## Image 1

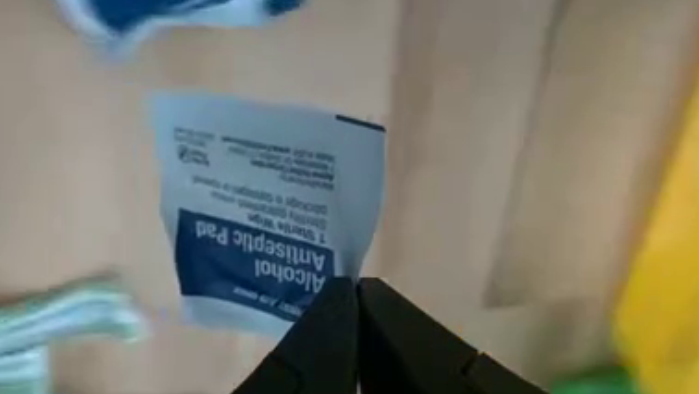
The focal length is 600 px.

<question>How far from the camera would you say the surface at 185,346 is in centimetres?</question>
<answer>~18.9cm.</answer>
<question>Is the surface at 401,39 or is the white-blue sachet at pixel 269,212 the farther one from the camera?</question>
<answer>The surface at 401,39.</answer>
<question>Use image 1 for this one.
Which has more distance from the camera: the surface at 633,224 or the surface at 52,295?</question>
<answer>The surface at 633,224.</answer>
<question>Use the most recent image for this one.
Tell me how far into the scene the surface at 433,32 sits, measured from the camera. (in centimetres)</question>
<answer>~15.6cm.</answer>
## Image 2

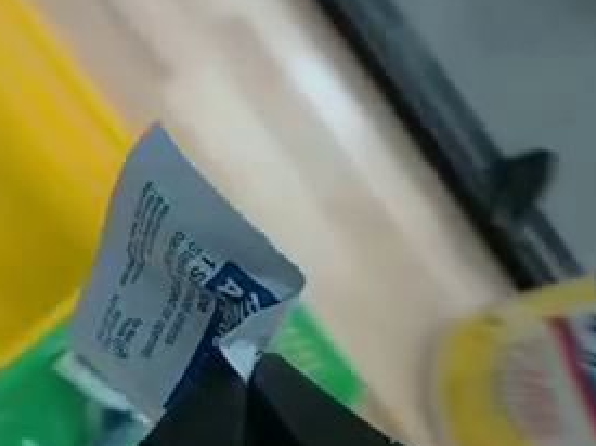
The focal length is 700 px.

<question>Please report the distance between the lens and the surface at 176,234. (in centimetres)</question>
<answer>~12.8cm.</answer>
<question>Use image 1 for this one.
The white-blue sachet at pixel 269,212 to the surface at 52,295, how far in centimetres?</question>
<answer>~9.9cm.</answer>
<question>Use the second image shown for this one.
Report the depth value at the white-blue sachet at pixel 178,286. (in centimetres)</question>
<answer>~12.8cm.</answer>
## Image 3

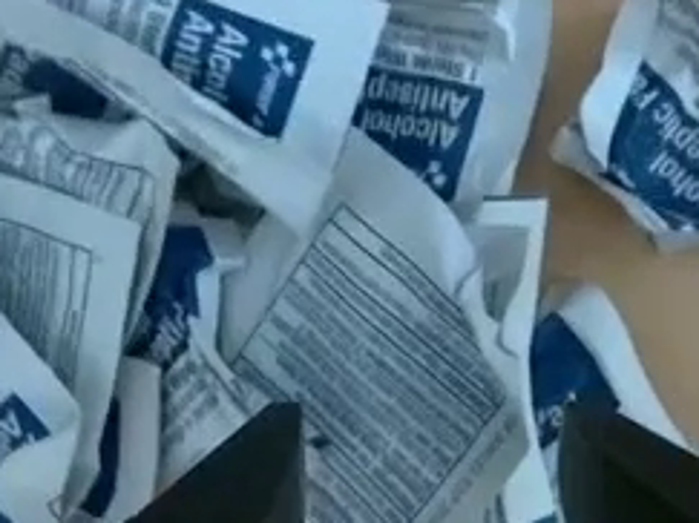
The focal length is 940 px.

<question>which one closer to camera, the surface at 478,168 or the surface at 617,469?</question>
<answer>The surface at 617,469.</answer>
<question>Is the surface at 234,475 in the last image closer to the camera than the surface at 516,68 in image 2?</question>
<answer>Yes.</answer>
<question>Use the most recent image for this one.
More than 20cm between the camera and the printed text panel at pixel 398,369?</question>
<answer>No.</answer>
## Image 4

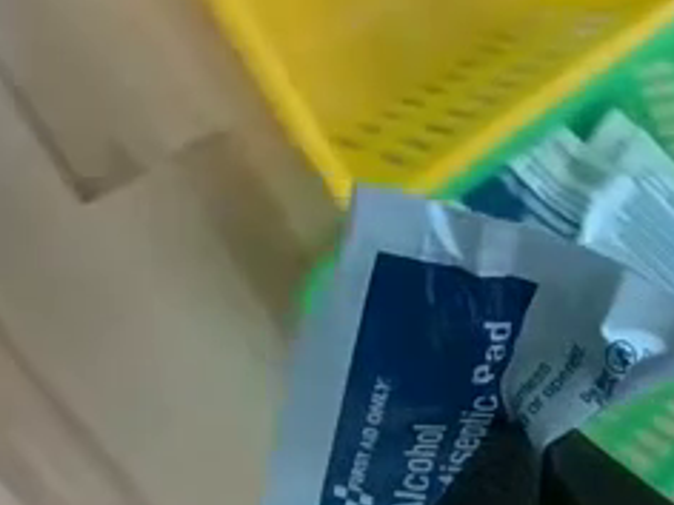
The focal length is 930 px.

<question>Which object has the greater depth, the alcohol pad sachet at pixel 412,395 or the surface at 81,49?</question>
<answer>The surface at 81,49.</answer>
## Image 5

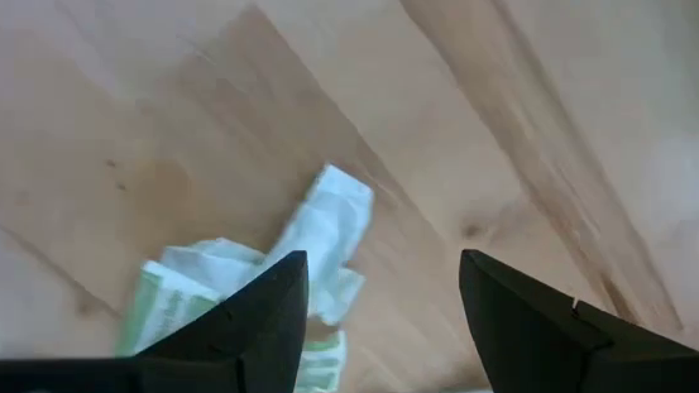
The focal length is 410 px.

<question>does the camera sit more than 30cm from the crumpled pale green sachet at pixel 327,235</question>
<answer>No.</answer>
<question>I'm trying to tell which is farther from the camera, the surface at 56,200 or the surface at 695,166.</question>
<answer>The surface at 695,166.</answer>
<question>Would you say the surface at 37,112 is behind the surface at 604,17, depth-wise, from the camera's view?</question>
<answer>No.</answer>
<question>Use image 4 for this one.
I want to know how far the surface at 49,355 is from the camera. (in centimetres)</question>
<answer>~24.8cm.</answer>
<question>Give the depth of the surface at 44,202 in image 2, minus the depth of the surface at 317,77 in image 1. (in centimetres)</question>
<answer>18.0cm.</answer>
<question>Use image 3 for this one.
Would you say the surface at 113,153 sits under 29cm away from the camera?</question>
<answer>Yes.</answer>
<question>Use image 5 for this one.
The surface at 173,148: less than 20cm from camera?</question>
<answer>Yes.</answer>
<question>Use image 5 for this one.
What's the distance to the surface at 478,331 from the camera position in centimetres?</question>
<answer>~9.4cm.</answer>
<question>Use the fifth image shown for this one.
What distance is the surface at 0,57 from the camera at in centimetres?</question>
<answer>~9.6cm.</answer>
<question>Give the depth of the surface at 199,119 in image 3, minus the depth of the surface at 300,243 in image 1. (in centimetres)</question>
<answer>2.4cm.</answer>
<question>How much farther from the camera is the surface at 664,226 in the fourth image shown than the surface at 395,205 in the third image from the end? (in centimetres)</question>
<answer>16.0cm.</answer>
